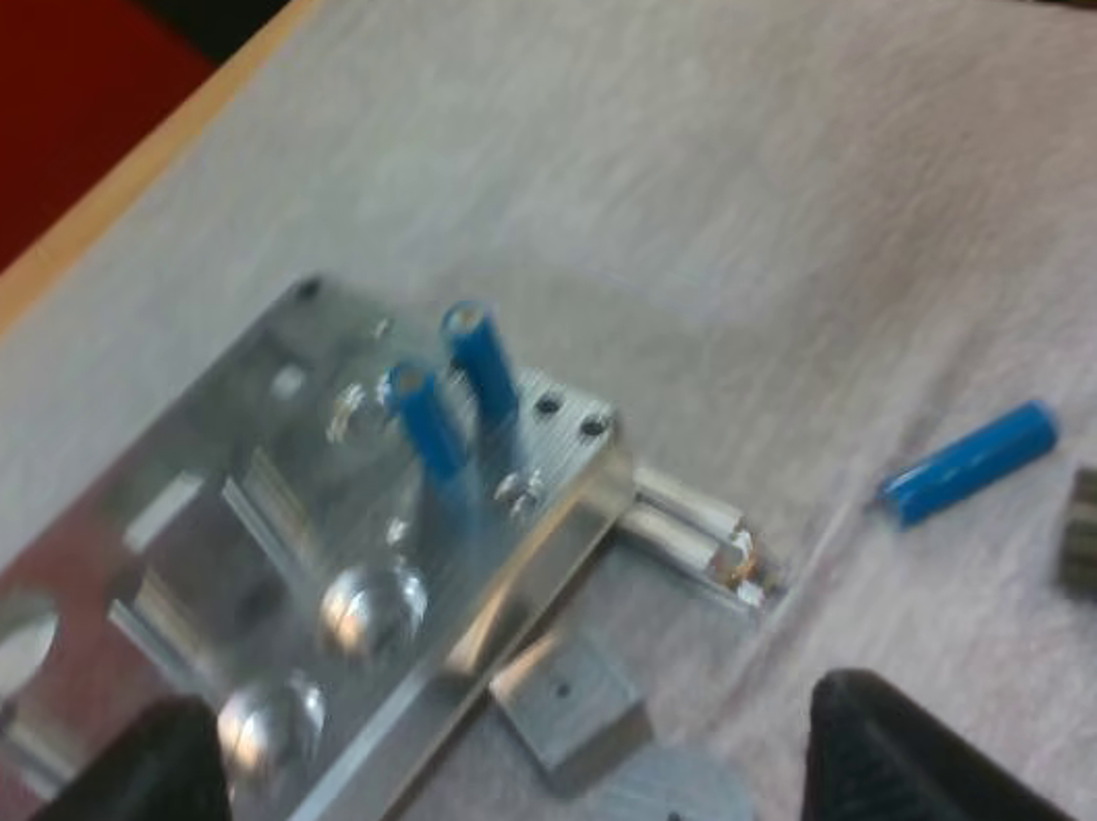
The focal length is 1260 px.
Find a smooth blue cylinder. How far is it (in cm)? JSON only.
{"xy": [1025, 434], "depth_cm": 45.6}
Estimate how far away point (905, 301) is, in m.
0.528
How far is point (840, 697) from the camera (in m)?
0.092
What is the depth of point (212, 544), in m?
0.482
